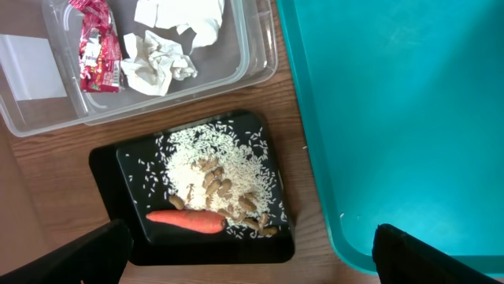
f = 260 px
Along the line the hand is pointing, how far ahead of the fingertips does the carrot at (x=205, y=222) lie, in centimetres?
It's 19.2 centimetres.
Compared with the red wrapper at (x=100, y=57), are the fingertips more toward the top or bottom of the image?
The fingertips are nearer the bottom of the image than the red wrapper at (x=100, y=57).
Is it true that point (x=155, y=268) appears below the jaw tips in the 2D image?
Yes.
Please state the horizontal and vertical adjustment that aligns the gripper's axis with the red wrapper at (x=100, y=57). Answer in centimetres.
It's 19.8 centimetres left and 2.6 centimetres up.
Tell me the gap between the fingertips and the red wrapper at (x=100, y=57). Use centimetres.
I'd put it at 33.8 centimetres.
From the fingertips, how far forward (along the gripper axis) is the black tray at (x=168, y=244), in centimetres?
22.0 centimetres or so.
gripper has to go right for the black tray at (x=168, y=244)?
no
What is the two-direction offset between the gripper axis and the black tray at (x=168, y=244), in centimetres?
You'd move 13.3 centimetres left and 25.1 centimetres down.
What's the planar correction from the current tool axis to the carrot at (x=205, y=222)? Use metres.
The gripper should go 0.063 metres left and 0.176 metres down.
